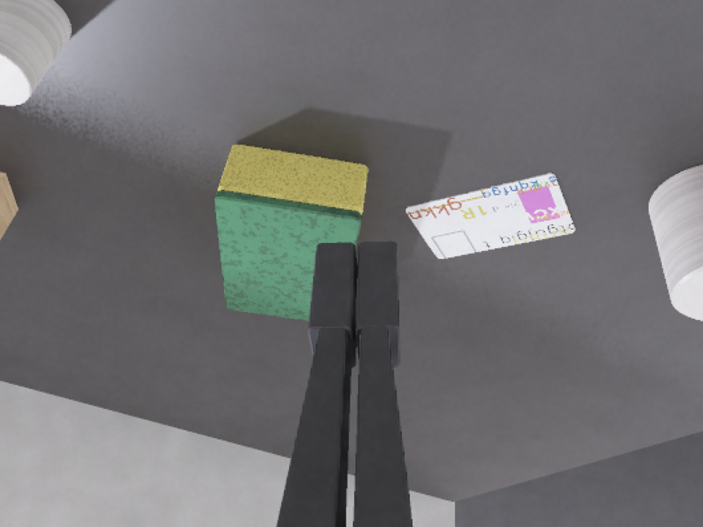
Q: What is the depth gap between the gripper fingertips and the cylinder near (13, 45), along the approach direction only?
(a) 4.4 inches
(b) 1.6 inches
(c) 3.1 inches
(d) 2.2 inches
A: a
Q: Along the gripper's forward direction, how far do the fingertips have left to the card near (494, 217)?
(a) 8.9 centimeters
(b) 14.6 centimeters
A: b
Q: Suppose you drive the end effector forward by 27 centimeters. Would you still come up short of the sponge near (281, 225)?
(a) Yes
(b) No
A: b
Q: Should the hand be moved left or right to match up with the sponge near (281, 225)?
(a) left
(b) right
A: a
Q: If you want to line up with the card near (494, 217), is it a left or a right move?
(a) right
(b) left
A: a
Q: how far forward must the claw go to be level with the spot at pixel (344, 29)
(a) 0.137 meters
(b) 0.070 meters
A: a
